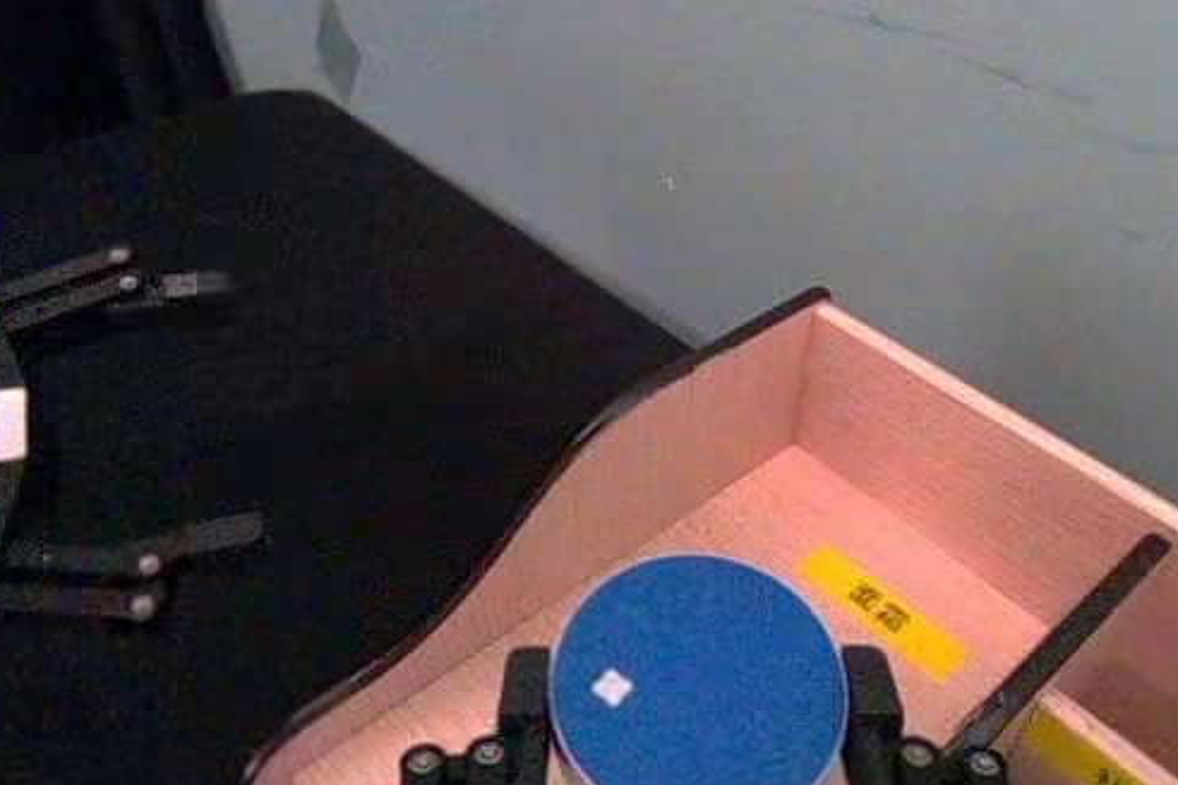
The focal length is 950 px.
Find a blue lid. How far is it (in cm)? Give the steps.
Position in the image: (696, 673)
Endpoints: (550, 694), (845, 694)
Size in pixels = 845 - 550 = 295 px
Physical size ≈ 4.7 cm
Depth = focal length * physical size / size in pixels = 950 * 4.7 / 295 = 15.1 cm
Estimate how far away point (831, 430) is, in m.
0.29
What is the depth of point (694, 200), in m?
0.43
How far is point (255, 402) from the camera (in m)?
0.44
